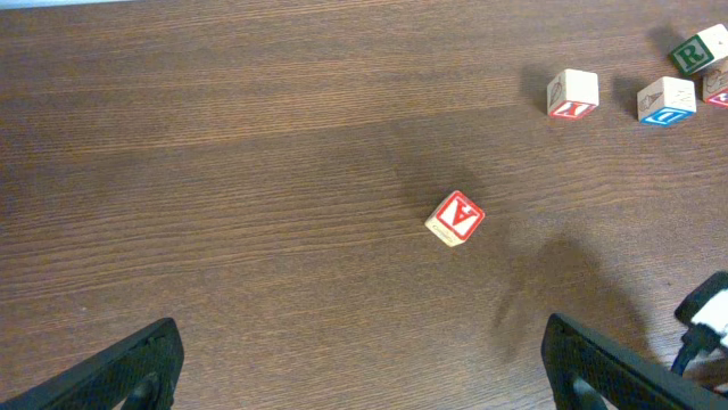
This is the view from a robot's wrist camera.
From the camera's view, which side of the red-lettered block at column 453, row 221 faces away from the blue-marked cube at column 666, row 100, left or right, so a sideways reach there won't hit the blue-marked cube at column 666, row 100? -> Left.
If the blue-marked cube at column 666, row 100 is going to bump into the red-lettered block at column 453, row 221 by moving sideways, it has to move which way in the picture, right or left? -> Left.
